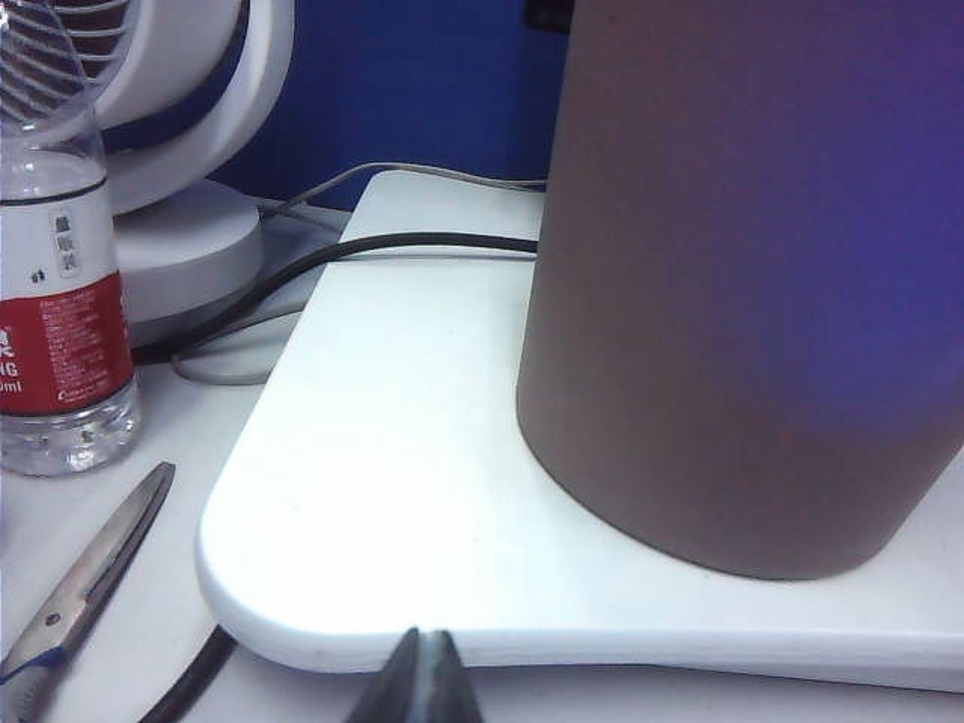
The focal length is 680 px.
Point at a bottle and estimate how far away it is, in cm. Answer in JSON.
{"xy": [68, 387], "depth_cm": 29.0}
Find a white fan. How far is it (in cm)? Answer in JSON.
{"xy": [189, 240], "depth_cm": 38.6}
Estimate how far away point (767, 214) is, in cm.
17.5
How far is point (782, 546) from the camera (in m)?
0.233
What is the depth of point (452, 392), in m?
0.309
